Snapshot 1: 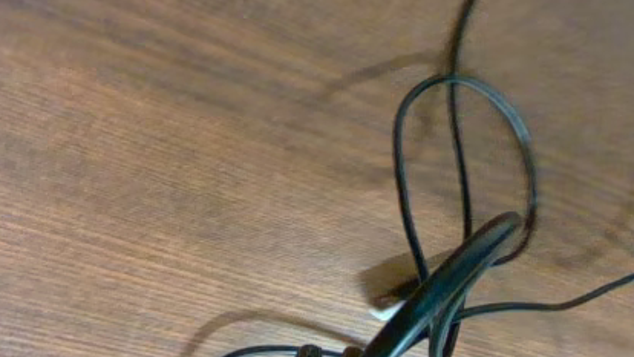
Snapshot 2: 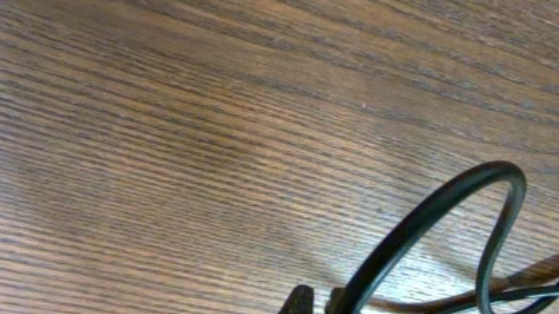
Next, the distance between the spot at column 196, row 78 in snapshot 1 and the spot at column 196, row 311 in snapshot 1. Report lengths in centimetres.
I get 8.8 cm.
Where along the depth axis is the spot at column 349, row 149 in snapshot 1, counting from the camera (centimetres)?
20.7 cm.
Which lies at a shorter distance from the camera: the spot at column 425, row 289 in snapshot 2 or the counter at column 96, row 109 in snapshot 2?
The counter at column 96, row 109 in snapshot 2 is closest.
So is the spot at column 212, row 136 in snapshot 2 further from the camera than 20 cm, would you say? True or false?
false
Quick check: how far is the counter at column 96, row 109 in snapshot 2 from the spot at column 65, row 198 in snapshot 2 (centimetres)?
Close to 2.4 cm.
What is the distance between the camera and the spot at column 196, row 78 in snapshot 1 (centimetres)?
Estimated at 18.7 cm.
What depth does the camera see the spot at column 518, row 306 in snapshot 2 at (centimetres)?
14.9 cm or so.
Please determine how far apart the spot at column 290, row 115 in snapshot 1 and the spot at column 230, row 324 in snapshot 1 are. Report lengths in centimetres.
My estimate is 8.6 cm.
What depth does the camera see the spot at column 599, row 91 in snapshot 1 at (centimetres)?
24.5 cm or so.
